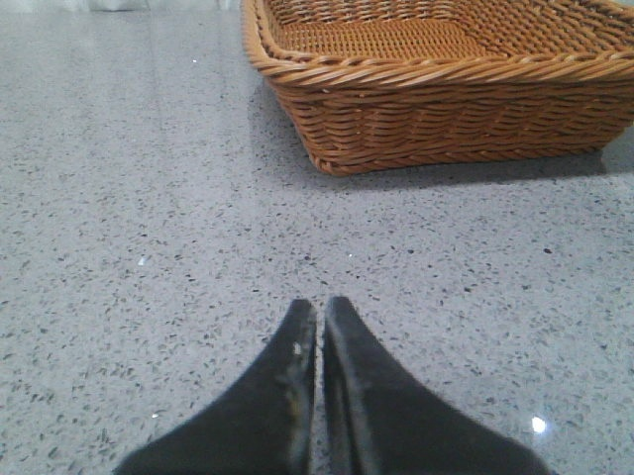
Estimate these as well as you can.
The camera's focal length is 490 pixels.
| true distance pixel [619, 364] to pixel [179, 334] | 0.150 m |
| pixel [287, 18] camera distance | 0.472 m |
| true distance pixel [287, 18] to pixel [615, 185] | 0.333 m |
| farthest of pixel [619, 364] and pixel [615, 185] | Pixel [615, 185] |
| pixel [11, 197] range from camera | 0.245 m |
